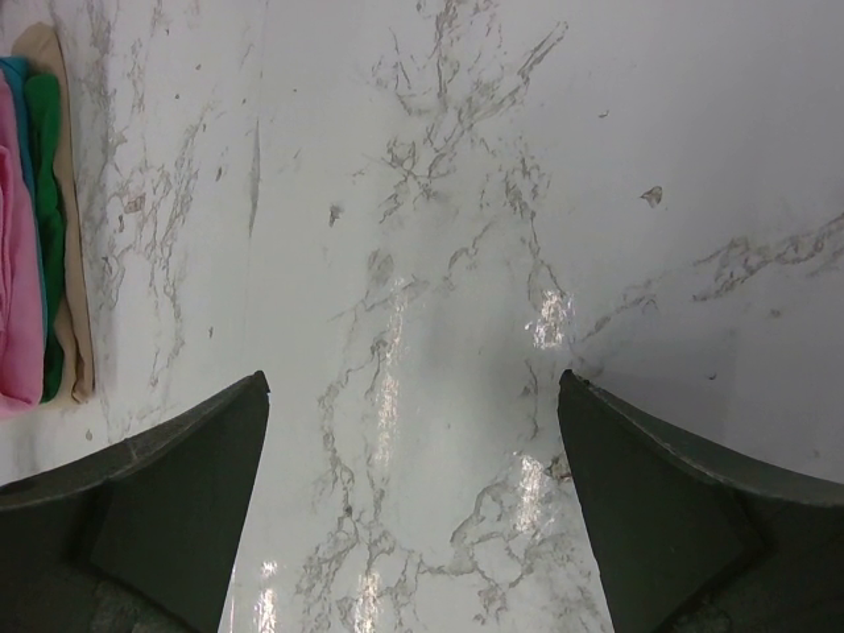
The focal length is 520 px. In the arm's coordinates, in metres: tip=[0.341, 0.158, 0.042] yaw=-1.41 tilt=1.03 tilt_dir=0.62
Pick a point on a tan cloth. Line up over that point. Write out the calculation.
Tan cloth: pixel (36, 45)
Where the gripper would land: (467, 379)
Gap right in the image ~ -0.328 m
Gap up in the image ~ 0.210 m
Image right, in the arm's axes = (cos(yaw), sin(yaw)) = (cos(-1.41), sin(-1.41)) = (0.160, -0.987)
Image up, in the arm's axes = (-sin(yaw), cos(yaw)) = (0.987, 0.160)
Move = gap right * image right + gap up * image up = -0.328 * (0.160, -0.987) + 0.210 * (0.987, 0.160) = (0.155, 0.357) m
Target = tip + move = (0.341, 0.158) + (0.155, 0.357) = (0.496, 0.515) m
Length of the move = sqrt(0.155**2 + 0.357**2) = 0.389 m
Lined up before moving (within 0.02 m)? 0.389 >= 0.02, so no
